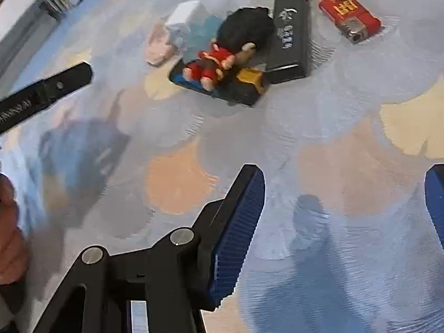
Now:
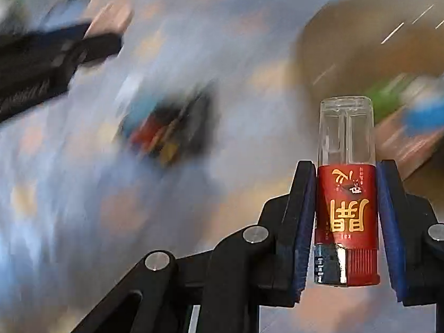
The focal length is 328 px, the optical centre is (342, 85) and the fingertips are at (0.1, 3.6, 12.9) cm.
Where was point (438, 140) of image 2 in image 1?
out of view
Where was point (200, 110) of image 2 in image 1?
[286, 22]
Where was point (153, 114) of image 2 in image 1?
[217, 38]
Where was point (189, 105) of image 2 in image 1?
[268, 18]
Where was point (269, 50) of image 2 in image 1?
out of view
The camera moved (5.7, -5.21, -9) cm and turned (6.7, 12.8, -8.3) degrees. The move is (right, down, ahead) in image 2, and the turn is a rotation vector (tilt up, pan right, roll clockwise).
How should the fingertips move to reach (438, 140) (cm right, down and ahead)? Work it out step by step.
In image 1: out of view, so can't triangulate
Depth ≈ 26.3 cm
Right of the camera ≈ 8.0 cm
Down from the camera ≈ 4.6 cm
From the fingertips = (right, down, depth) − fingertips = (8.0, 4.6, 26.3) − (0.1, 3.6, 12.9) = (7.9, 1.0, 13.4) cm
Between the fingers? no
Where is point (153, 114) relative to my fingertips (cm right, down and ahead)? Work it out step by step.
In image 1: (217, 38)
Lens distortion: too large to triangulate
Depth ≈ 27.4 cm
Right of the camera ≈ -17.9 cm
Down from the camera ≈ 2.8 cm
From the fingertips = (right, down, depth) − fingertips = (-17.9, 2.8, 27.4) − (0.1, 3.6, 12.9) = (-18.0, -0.8, 14.5) cm
Between the fingers? no
